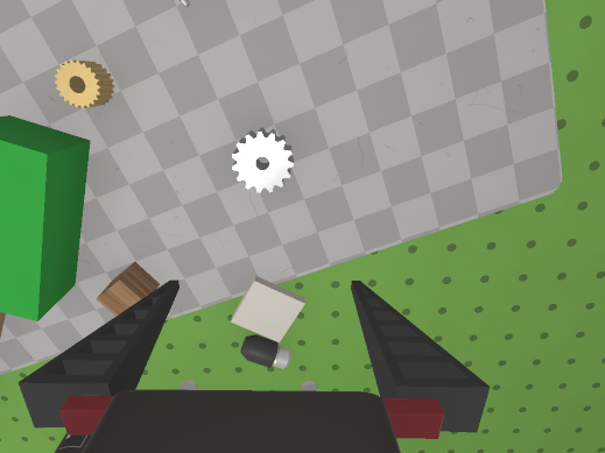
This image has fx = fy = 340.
Moving straight along its axis, the tool tip reaches the level of the gear located at (75, 85) after 7.4cm.
Moving straight along its axis, the tool tip reaches the level of the tile located at (267, 309) after 8.3cm.
Moving straight along its axis, the tool tip reaches the level of the block located at (127, 289) after 6.4cm.
Moving straight along its axis, the tool tip reaches the level of the block located at (16, 213) after 4.4cm.
Moving straight along its axis, the tool tip reaches the level of the gear located at (261, 170) after 6.8cm.
Moving straight along its axis, the tool tip reaches the level of the plug located at (265, 352) after 7.3cm.
